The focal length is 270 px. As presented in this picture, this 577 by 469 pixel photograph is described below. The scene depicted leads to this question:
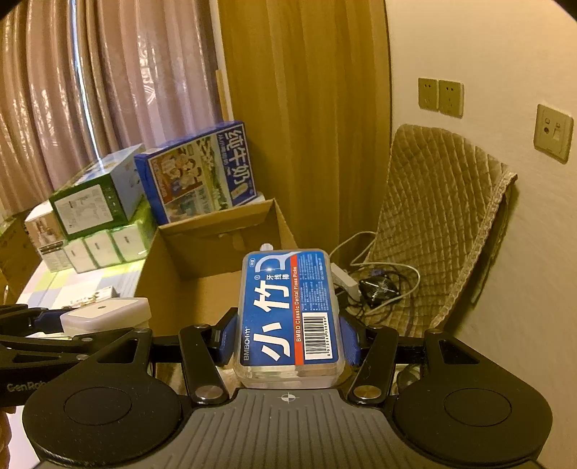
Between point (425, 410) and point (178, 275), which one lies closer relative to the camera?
point (425, 410)

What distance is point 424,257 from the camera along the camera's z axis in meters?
0.67

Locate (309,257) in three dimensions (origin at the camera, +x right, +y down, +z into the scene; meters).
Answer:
(0.013, 0.004, 0.151)

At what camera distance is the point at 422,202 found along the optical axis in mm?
649

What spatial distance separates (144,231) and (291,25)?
0.66 m

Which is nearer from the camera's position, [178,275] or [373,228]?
[178,275]

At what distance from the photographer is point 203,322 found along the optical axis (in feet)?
1.36

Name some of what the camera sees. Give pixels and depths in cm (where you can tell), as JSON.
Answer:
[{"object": "small fan", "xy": [379, 286], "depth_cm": 82.9}, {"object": "quilted chair", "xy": [443, 224], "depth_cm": 57.8}, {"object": "clear floss pick box", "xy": [288, 310]}]

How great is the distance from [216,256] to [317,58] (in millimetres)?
603

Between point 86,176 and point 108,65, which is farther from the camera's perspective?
point 108,65

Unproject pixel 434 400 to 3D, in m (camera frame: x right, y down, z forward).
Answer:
(0.035, 0.035, 0.050)

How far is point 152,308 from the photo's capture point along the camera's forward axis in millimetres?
330

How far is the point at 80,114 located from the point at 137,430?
1743mm

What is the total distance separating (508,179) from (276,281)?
51.0 cm

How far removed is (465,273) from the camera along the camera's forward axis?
0.52 m

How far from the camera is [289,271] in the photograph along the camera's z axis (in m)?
0.14

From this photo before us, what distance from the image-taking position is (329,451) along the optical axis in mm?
40

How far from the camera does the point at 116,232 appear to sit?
1.737ft
